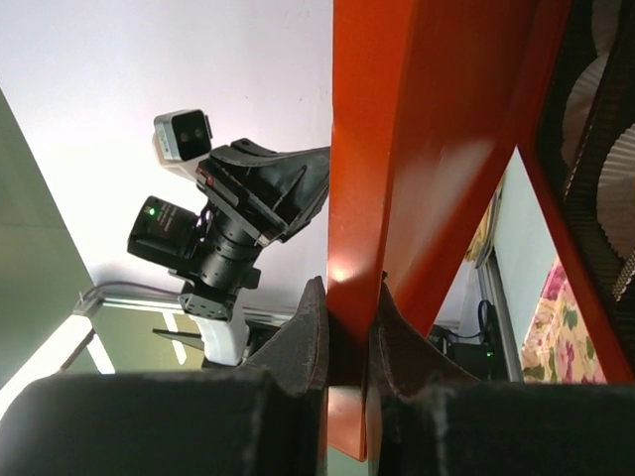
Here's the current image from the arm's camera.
Input: If you stretched a string from the spot at (354, 338) straight to the spot at (590, 285), how long would it be? Use centimeters. Format: JSON
Output: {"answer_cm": 20.2}
Input: What distance is the spot at (102, 147) from the camera at? Use centimeters. Format: JSON
Output: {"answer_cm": 89.8}
Input: Is the spot at (596, 134) nearer the camera than the spot at (62, 159), or is it the reverse? Format: JSON
Output: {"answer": "spot at (596, 134)"}
Input: Work out how far the spot at (102, 147) is from the spot at (68, 328). Use centimeters. Format: JSON
Output: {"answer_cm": 42.3}
Input: The spot at (590, 285) and the spot at (354, 338): which one is nearer to the camera? Format: JSON
Output: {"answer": "spot at (354, 338)"}
Input: Which has the lower depth value, the spot at (68, 328) or the spot at (263, 361)? Format: JSON
Output: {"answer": "spot at (263, 361)"}
Input: Please determine how far apart the spot at (263, 361) and the spot at (62, 159) are. Use centimeters. Format: JSON
Output: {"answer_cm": 101.9}
